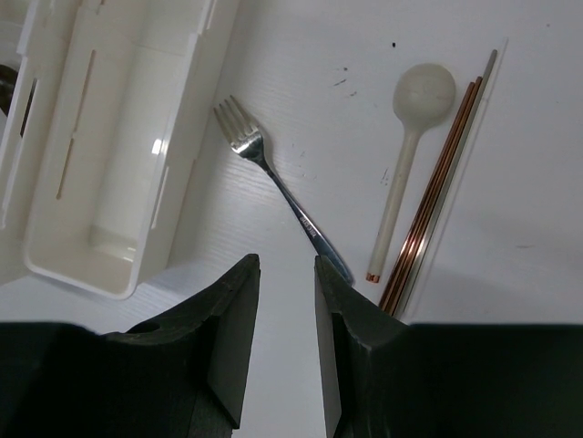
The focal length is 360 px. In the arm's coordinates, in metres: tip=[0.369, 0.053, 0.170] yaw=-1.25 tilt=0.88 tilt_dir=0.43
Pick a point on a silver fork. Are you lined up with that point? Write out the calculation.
Silver fork: pixel (241, 131)
Where the gripper would land, going straight down: (318, 239)
Gap right in the image ≈ -0.064 m
Gap up in the image ≈ 0.091 m
Image right, in the arm's axes = (cos(yaw), sin(yaw)) = (cos(-1.25), sin(-1.25)) = (0.315, -0.949)
Image up, in the arm's axes = (-sin(yaw), cos(yaw)) = (0.949, 0.315)
Move = gap right · image right + gap up · image up = -0.064 · (0.315, -0.949) + 0.091 · (0.949, 0.315) = (0.066, 0.089) m
Target = tip + move = (0.369, 0.053) + (0.066, 0.089) = (0.435, 0.142) m
Length of the move = √(0.066² + 0.089²) = 0.111 m
Lined up (within 0.02 m)? 0.111 ≥ 0.02, so no
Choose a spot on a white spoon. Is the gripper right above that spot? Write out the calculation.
White spoon: pixel (424, 98)
Where the gripper would land, going straight down: (318, 239)
Gap right in the image ≈ 0.081 m
Gap up in the image ≈ 0.108 m
Image right, in the arm's axes = (cos(yaw), sin(yaw)) = (cos(-1.25), sin(-1.25)) = (0.315, -0.949)
Image up, in the arm's axes = (-sin(yaw), cos(yaw)) = (0.949, 0.315)
Move = gap right · image right + gap up · image up = 0.081 · (0.315, -0.949) + 0.108 · (0.949, 0.315) = (0.128, -0.043) m
Target = tip + move = (0.369, 0.053) + (0.128, -0.043) = (0.497, 0.010) m
Length of the move = √(0.128² + (-0.043)²) = 0.135 m
Lined up (within 0.02 m)? 0.135 ≥ 0.02, so no
